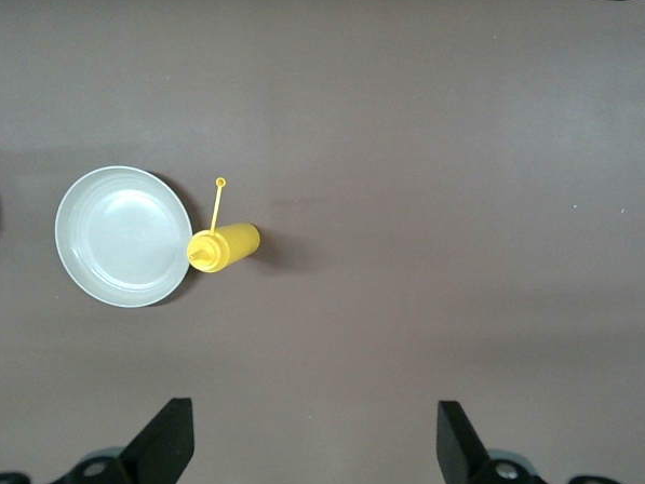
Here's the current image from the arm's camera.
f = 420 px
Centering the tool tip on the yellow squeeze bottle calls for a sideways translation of 12.7cm left.
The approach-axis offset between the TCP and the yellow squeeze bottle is 30.1cm.
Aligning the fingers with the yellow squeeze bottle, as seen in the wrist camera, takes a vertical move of 3.6cm up.
